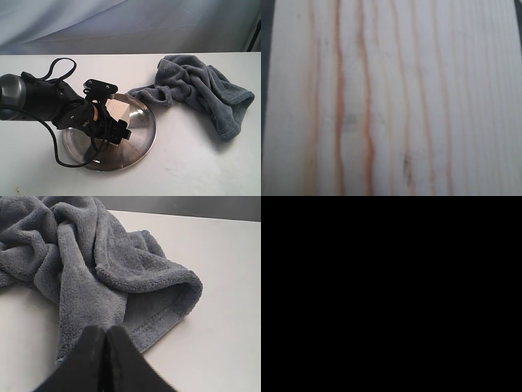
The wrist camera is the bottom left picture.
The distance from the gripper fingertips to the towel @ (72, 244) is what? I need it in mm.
198 mm away.
